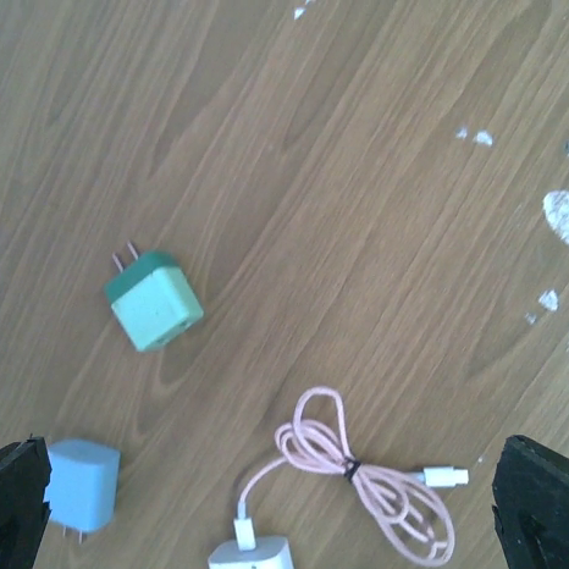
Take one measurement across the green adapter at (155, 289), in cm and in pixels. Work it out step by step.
True size: about 4.5 cm
Opposite edges: (114, 313), (183, 273)
Size in the image = sqrt((183 - 114)^2 + (313 - 273)^2) = 80 px
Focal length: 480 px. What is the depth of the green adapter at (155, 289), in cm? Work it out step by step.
Distance from the camera = focal length * true size / size in the image = 480 * 4.5 / 80 = 27.0 cm
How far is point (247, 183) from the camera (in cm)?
27.5
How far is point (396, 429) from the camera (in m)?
0.25
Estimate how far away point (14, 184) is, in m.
0.33
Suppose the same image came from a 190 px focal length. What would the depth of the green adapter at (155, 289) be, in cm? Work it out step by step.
Distance from the camera = focal length * true size / size in the image = 190 * 4.5 / 80 = 10.7 cm
